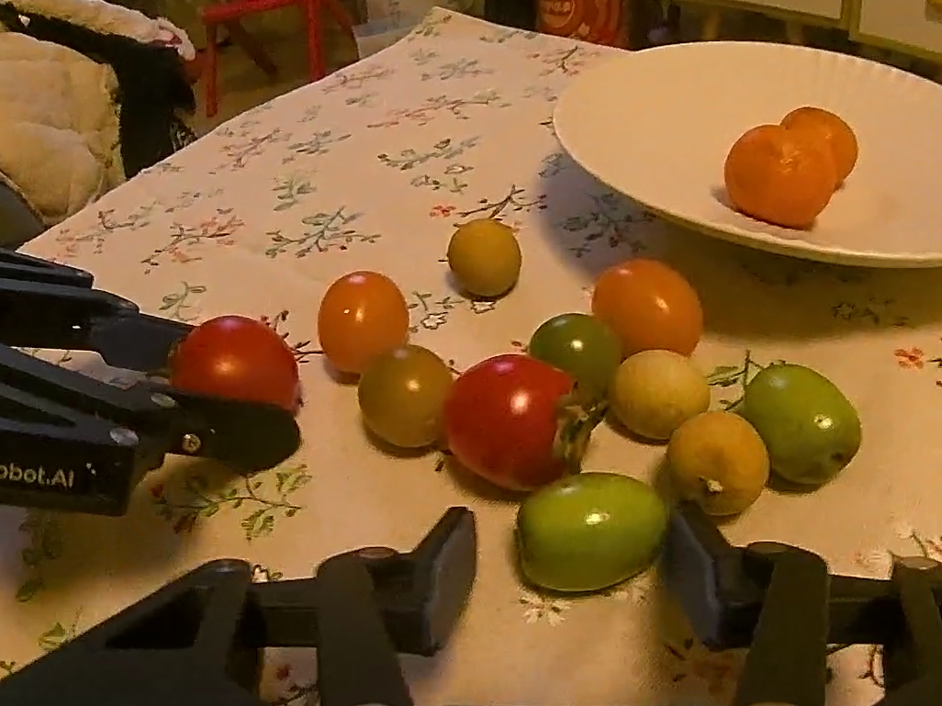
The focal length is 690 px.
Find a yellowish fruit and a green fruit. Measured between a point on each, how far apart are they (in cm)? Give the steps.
Yellowish fruit: at (717, 461), depth ≈ 15.4 cm
Green fruit: at (590, 533), depth ≈ 14.5 cm
Gap across the image ≈ 3.3 cm
Depth gap = 15.4 - 14.5 = 0.9 cm
Total distance = √(gap across the image² + depth gap²) = √(3.3² + 0.9²) = 3.4 cm
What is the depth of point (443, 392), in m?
0.19
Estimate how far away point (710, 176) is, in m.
0.28
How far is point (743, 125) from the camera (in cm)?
31.1
